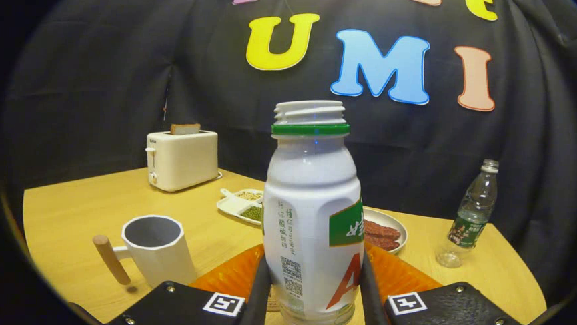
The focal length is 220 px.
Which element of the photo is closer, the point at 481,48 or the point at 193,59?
the point at 481,48

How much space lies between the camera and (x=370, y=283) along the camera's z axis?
0.283ft

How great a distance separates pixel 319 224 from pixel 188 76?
1252mm

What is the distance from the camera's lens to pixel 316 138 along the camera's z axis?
92mm

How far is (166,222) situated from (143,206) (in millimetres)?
309

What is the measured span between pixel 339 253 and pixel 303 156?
56 mm

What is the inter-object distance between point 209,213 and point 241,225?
9.9 centimetres

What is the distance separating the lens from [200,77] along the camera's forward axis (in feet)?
3.292

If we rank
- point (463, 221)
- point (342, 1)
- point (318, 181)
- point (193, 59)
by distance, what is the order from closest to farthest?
point (318, 181), point (463, 221), point (342, 1), point (193, 59)

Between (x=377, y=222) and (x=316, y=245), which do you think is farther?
(x=377, y=222)

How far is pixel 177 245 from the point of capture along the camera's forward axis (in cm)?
20.4

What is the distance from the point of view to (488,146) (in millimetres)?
506

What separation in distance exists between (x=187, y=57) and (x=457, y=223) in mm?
1412

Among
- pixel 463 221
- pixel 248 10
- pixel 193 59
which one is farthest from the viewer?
pixel 193 59

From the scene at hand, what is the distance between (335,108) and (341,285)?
0.346 ft

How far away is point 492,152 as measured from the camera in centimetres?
50.1

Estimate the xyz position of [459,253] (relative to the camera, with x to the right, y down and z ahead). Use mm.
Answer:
(276, 181, 251)

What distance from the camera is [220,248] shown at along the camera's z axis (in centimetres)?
34.6

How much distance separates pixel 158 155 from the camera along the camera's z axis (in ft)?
1.819

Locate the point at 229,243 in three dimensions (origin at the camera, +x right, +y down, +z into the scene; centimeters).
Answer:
(-11.1, 16.9, 36.5)

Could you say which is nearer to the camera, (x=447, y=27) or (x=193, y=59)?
(x=447, y=27)

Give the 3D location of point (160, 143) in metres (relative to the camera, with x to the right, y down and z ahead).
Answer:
(-0.366, -0.059, 0.544)

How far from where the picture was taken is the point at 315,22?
70.5cm
